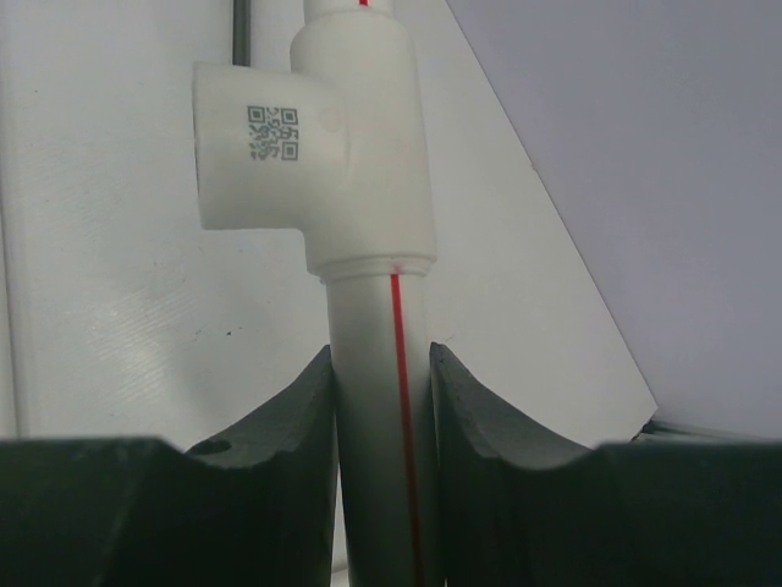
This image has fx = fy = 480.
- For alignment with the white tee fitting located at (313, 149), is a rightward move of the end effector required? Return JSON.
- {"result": false}
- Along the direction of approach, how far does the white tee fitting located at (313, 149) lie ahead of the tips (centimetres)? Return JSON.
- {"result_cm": 0.7}
